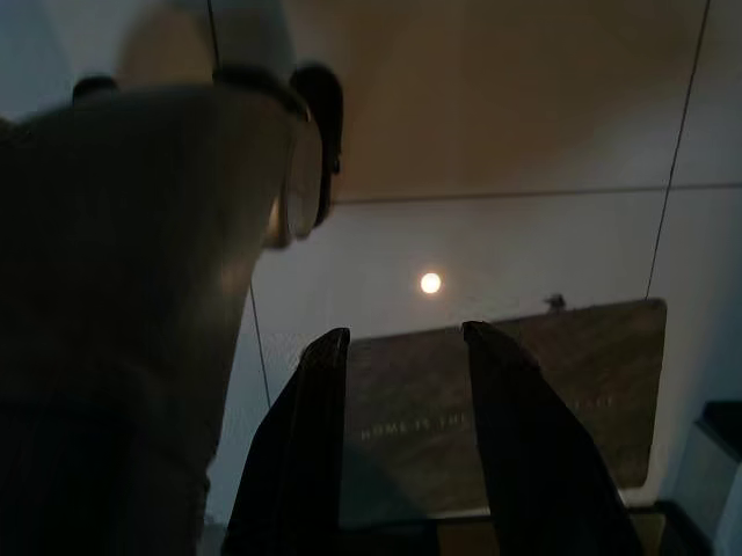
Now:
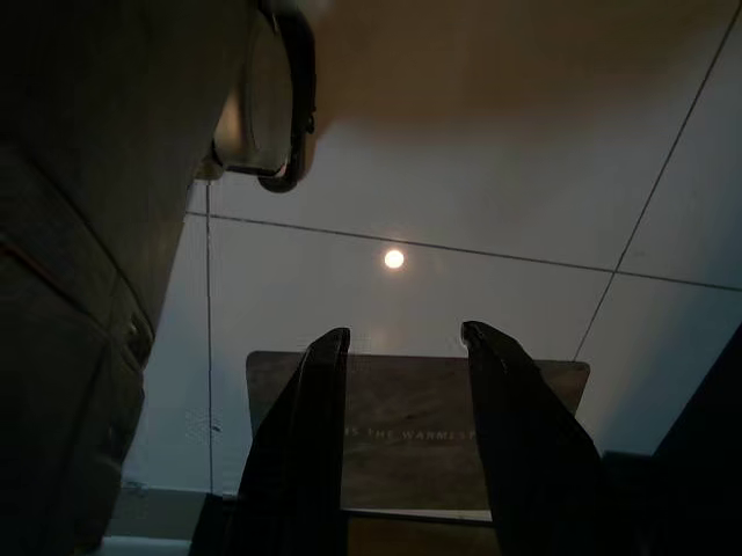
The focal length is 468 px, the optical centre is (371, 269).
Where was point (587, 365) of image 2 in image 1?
[661, 301]
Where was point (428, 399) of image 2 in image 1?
hidden
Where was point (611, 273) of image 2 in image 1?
[665, 191]
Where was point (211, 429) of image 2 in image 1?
hidden
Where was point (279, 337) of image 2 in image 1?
[330, 326]
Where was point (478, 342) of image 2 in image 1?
on the gripper
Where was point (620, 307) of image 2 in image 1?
[684, 227]
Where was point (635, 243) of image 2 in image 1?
[684, 152]
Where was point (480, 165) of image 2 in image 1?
[502, 98]
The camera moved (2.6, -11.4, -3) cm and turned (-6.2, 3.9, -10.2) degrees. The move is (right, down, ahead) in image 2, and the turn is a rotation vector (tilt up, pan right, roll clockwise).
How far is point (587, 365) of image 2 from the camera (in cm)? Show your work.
Same point in image 1: (661, 301)
Lens distortion: small
Corrected for the turn = (661, 301) rotated by (6.2, -3.9, 10.2) degrees = (612, 296)
Parallax in y = 296 - 365 = -69 px
Pixels from centre = 296 - 269 = 27 px
Depth = (focal length * move down - pixels from centre * move ahead) / parallax = (468 * (-11.4) - 27 * (-3)) / (-69) = (-5335.2 - (-81)) / (-69) = -5254.2 / (-69) = 76.1 cm
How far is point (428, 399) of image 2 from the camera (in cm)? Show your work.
Same point in image 1: hidden, so can't triangulate
Depth ~ 79.6 cm
